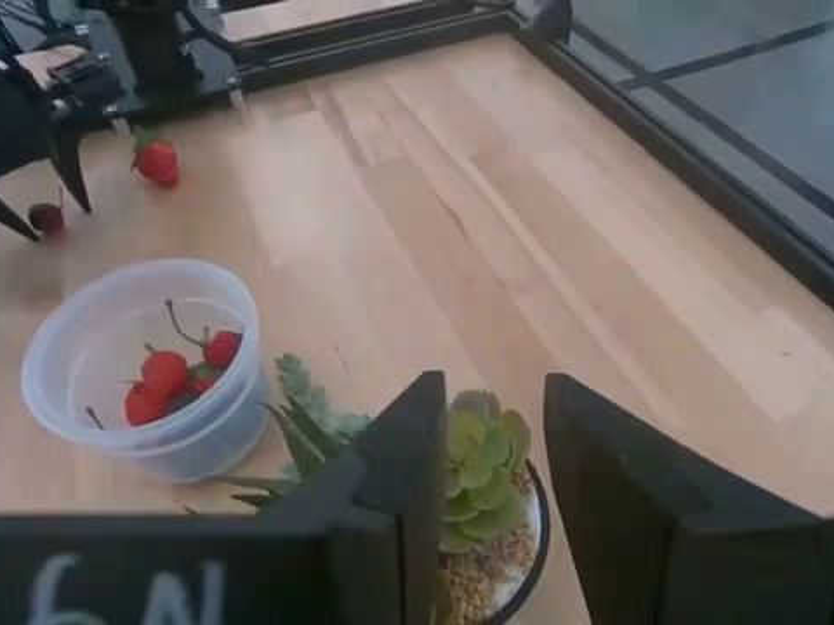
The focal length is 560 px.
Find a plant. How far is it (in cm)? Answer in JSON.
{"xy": [487, 431], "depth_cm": 24.2}
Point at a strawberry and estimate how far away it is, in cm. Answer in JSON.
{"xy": [155, 153], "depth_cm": 45.8}
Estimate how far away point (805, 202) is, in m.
1.91
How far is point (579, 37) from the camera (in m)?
2.65
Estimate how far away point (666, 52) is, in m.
2.55
